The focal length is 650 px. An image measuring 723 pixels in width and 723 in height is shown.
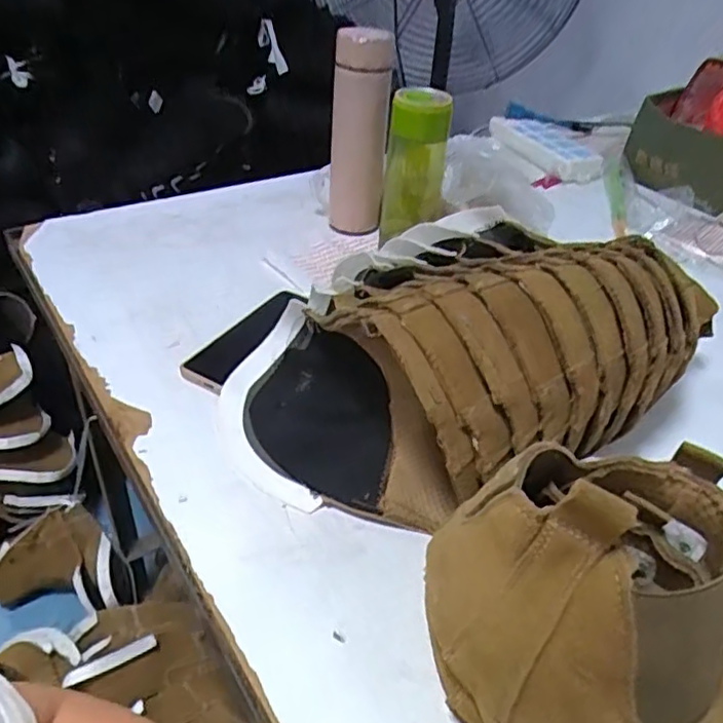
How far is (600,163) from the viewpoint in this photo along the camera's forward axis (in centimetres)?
106.2

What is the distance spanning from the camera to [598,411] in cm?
44.6

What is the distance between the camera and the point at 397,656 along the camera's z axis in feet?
1.269

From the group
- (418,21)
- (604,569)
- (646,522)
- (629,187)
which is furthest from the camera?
(418,21)

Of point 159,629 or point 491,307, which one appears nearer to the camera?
point 491,307

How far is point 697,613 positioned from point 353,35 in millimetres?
681

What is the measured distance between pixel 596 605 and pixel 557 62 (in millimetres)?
1483

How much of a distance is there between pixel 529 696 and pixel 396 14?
143.6 centimetres

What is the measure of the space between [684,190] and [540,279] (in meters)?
0.510

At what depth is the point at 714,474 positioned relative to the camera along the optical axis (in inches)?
10.50

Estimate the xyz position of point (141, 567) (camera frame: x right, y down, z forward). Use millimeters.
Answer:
(-444, 415, 1299)

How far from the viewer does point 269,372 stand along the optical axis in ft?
1.848

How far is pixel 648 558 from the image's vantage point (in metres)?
0.295

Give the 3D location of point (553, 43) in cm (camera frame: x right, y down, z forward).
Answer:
(42.3, -70.1, 142.3)

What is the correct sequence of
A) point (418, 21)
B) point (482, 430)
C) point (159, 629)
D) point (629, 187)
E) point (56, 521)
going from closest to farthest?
point (482, 430), point (629, 187), point (159, 629), point (56, 521), point (418, 21)

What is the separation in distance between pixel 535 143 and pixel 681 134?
0.224 metres

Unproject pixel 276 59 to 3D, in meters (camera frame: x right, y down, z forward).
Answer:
(-0.229, -0.817, 1.743)

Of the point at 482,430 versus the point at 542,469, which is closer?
the point at 542,469

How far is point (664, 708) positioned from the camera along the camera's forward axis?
26.3cm

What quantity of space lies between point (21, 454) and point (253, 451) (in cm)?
90.3

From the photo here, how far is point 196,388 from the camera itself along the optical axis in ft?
1.869

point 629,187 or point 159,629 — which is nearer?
point 629,187

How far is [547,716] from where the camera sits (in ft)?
0.935
